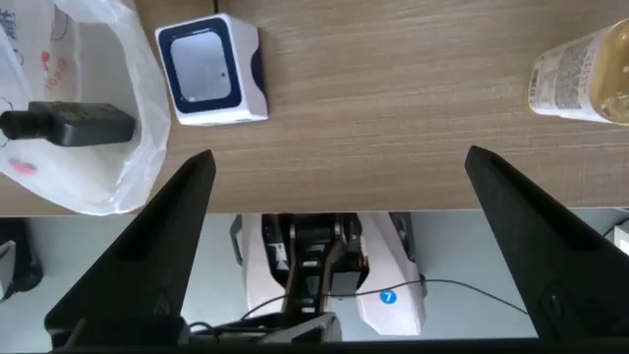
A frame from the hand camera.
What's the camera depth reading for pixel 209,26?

around 0.33 metres

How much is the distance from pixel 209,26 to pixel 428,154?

around 0.27 metres

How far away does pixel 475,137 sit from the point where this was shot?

around 0.33 metres

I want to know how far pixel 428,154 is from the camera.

around 0.35 metres

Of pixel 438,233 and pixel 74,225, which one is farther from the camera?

pixel 74,225

